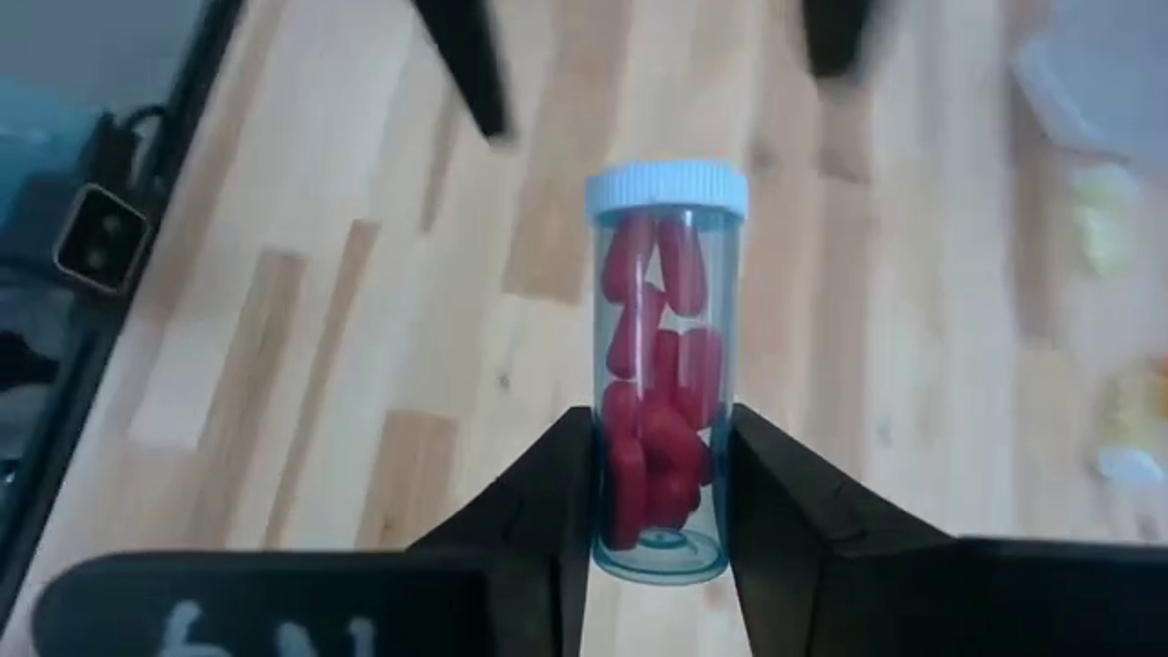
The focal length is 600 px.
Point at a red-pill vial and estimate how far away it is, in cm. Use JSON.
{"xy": [667, 207], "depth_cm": 9.4}
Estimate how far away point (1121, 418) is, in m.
0.35
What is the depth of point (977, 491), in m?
0.33
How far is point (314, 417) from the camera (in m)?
0.30
